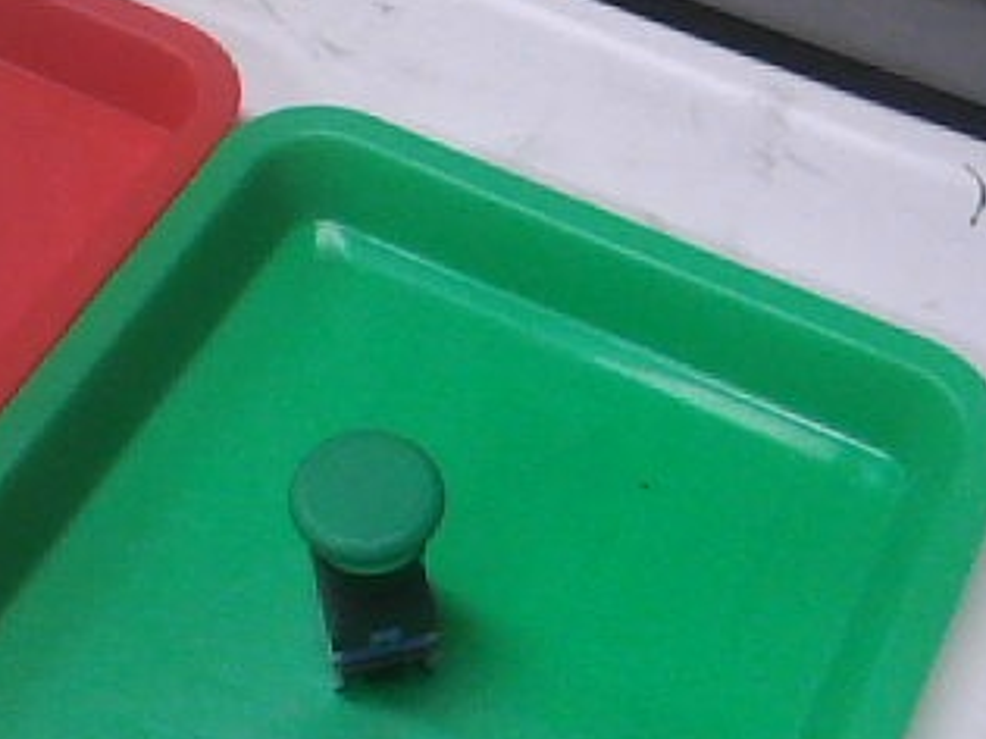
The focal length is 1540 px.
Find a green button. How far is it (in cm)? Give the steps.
Pixel: (367, 486)
Endpoints: (292, 501), (442, 501)
Size in pixels = 442 − 292 = 150 px
Actual size ≈ 3.6 cm
Depth = focal length × actual size / size in pixels = 1540 × 3.6 / 150 = 37.0 cm
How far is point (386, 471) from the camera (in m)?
0.374
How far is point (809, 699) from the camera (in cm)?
43.3
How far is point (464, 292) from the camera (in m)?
0.502
